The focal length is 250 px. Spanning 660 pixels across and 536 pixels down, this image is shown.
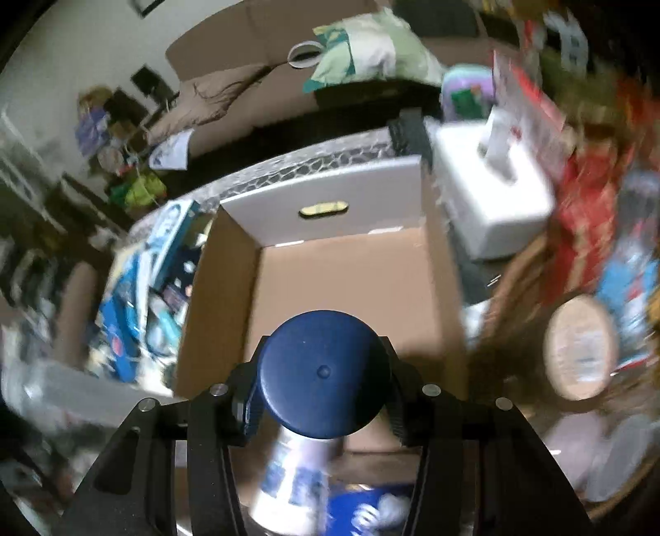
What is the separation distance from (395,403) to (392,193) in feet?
0.781

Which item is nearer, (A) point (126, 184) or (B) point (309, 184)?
(B) point (309, 184)

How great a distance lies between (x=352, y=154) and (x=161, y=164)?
3.315 feet

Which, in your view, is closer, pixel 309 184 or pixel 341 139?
pixel 309 184

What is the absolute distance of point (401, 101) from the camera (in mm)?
699

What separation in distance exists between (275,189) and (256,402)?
24.5cm

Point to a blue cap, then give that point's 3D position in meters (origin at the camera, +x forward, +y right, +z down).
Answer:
[324,379], at (0.079, 0.000, 0.035)

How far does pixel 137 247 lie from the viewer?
572 millimetres

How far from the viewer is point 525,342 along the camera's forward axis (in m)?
0.198

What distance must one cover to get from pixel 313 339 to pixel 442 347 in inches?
7.99

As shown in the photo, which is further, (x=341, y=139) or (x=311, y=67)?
(x=311, y=67)

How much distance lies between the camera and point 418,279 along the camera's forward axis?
0.283 m

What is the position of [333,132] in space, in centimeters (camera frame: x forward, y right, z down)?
(84.4, 3.9, -52.6)

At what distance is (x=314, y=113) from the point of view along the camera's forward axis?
775mm

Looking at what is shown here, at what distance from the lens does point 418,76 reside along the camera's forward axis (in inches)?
22.29

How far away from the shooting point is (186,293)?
1.256 ft

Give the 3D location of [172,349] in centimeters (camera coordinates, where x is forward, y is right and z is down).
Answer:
(34.7, -24.4, 12.1)

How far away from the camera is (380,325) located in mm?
275
